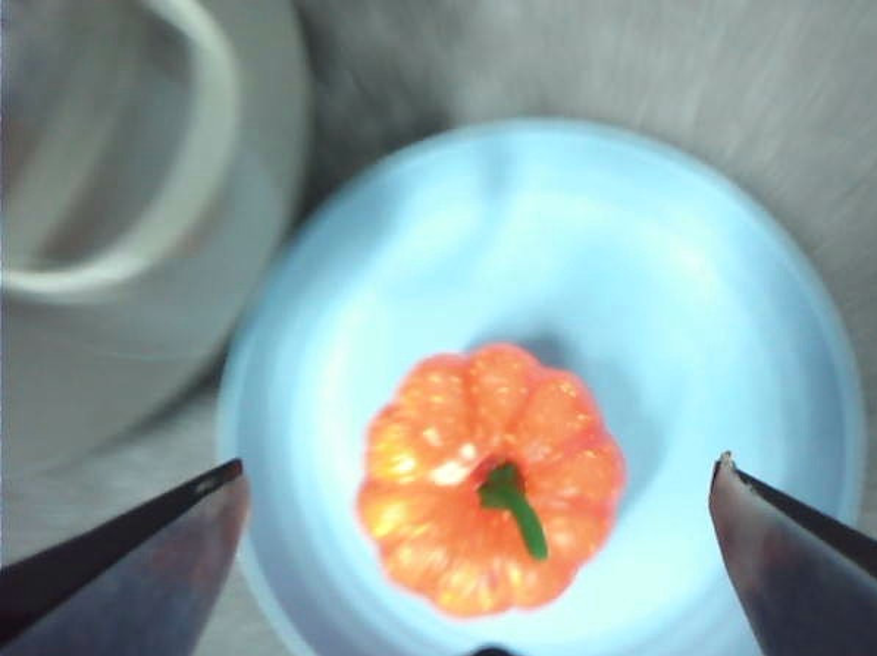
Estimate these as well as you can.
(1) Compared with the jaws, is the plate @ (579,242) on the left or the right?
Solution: Right
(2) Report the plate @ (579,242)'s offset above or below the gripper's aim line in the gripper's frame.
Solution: Up 2.4 centimeters
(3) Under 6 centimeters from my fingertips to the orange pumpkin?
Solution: Yes
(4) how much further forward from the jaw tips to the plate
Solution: 11.5 centimeters
